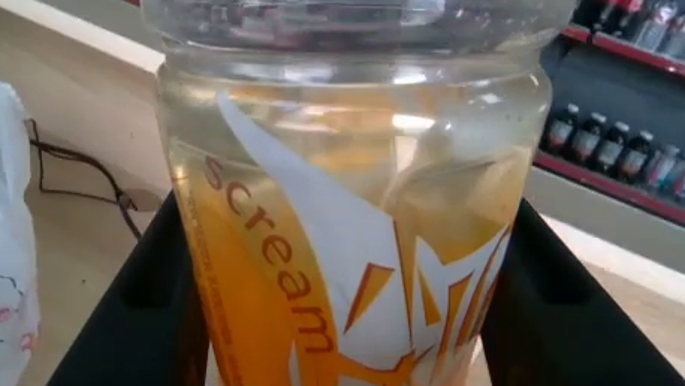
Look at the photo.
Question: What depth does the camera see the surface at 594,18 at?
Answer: Approximately 1.56 m.

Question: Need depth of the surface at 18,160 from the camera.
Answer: Approximately 0.33 m.

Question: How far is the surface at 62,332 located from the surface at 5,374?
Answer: Approximately 0.05 m.

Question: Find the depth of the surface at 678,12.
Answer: Approximately 1.49 m.

